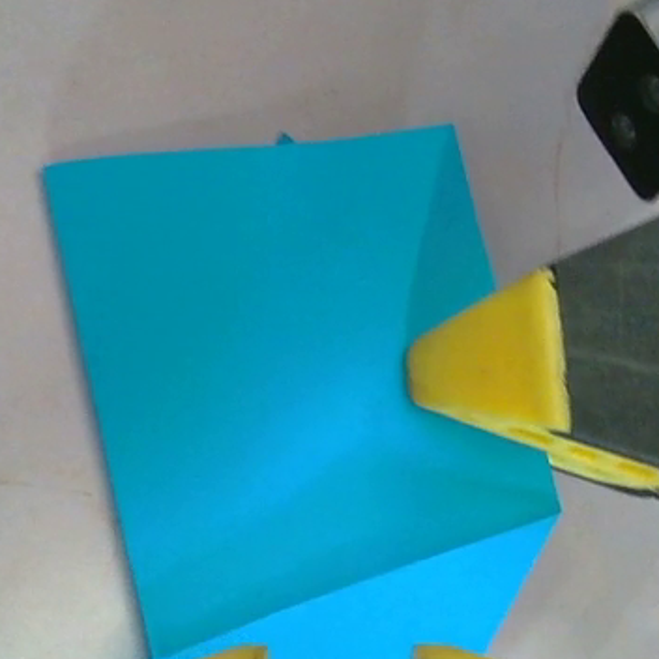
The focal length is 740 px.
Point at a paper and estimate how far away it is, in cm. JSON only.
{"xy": [255, 287], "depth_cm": 16.3}
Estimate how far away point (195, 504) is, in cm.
15.4
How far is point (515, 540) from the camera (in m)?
0.176
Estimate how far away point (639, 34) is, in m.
0.176
